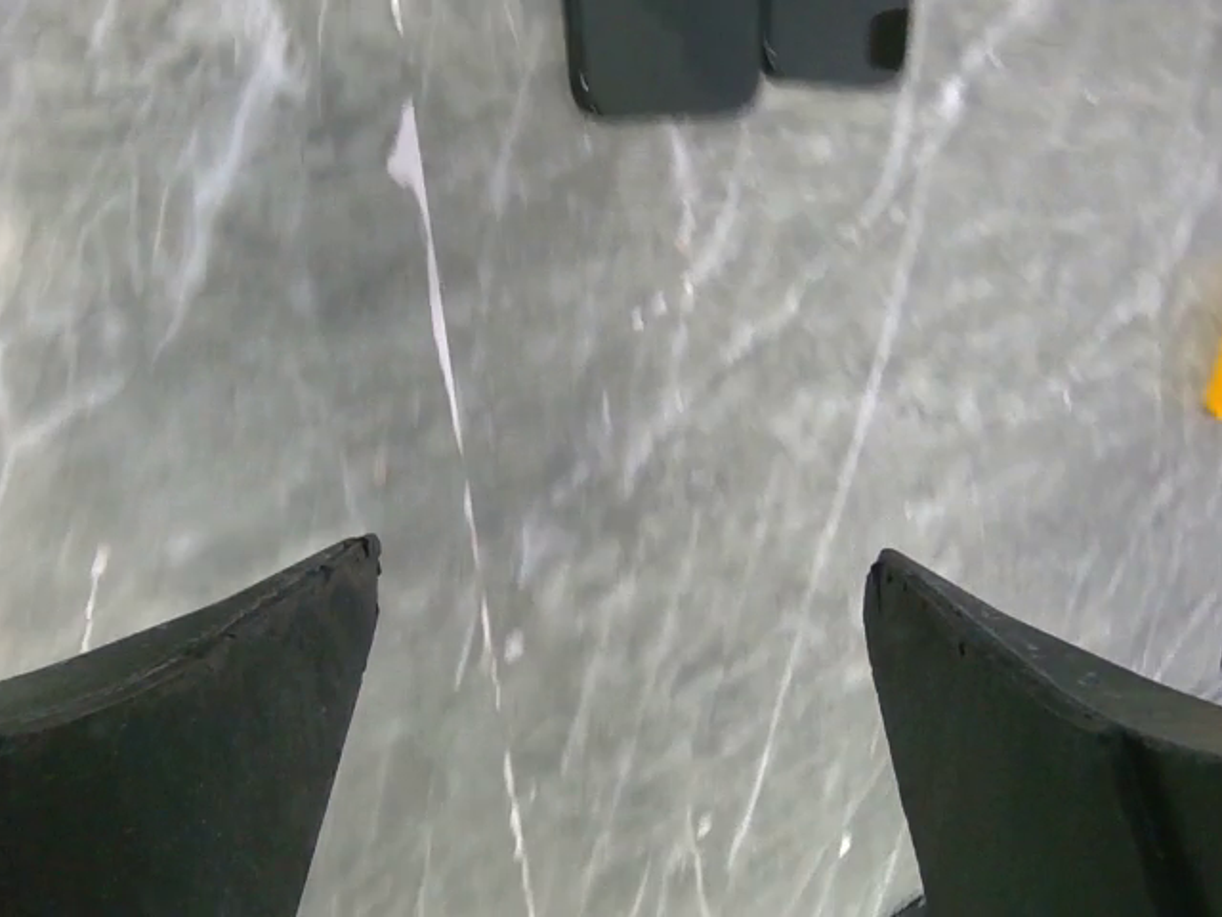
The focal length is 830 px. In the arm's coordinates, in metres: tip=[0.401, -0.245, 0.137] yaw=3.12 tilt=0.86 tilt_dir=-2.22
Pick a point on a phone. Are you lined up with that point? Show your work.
Phone: pixel (665, 56)
Going straight down, the gripper lands at: (403, 443)
Offset right in the picture ≈ 0.088 m
Offset up in the picture ≈ 0.120 m
Picture right, in the arm's axes = (cos(yaw), sin(yaw)) = (cos(3.12), sin(3.12)) = (-1.000, 0.022)
Picture up, in the arm's axes = (-sin(yaw), cos(yaw)) = (-0.022, -1.000)
Move = offset right × picture right + offset up × picture up = 0.088 × (-1.000, 0.022) + 0.120 × (-0.022, -1.000) = (-0.091, -0.118) m
Goal = tip + move = (0.401, -0.245) + (-0.091, -0.118) = (0.310, -0.363) m
Distance to move = √((-0.091)² + (-0.118)²) = 0.149 m
Lined up (within 0.02 m)? 0.149 ≥ 0.02, so no
